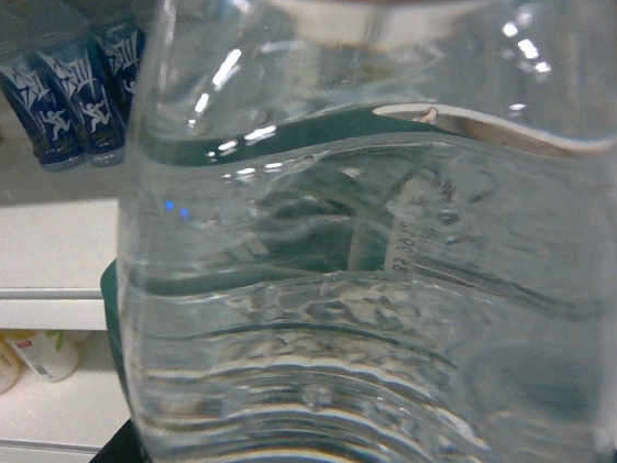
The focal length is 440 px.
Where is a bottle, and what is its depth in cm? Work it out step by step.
Position in the image: (67, 50)
Edge pixels: (48, 72), (98, 49)
Span in pixels = √((98 − 48)² + (72 − 49)²) = 55 px
Real span ≈ 5.9 cm
Distance from the camera = focal length × real span ÷ span in pixels = 440 × 5.9 ÷ 55 = 47.2 cm
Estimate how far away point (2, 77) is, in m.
0.496
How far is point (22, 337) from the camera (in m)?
0.607
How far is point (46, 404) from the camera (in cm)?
64.0
